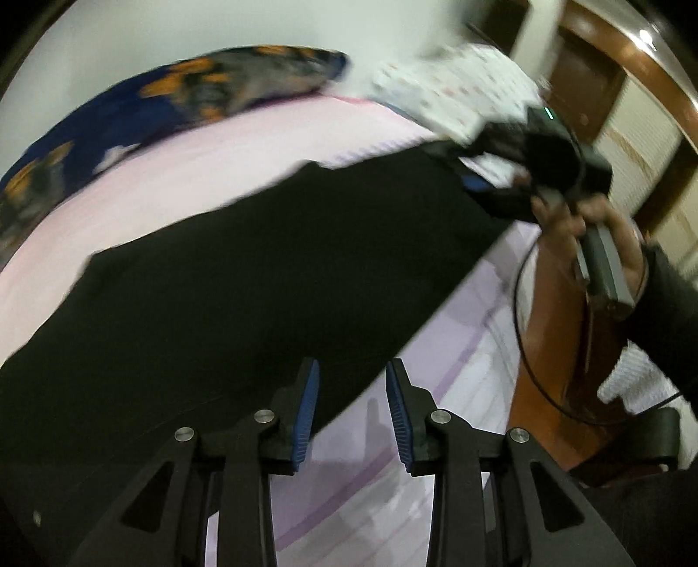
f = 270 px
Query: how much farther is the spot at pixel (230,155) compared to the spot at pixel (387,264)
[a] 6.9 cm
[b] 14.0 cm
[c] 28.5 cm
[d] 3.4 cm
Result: [a]
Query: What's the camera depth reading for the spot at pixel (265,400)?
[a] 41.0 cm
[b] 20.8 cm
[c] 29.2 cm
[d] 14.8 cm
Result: [d]
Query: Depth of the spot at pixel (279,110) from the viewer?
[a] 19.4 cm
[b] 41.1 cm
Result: [b]
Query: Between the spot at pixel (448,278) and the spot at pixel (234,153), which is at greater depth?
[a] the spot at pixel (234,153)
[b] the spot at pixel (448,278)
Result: [a]
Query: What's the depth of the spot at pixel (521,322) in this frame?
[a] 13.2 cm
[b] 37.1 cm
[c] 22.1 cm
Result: [c]
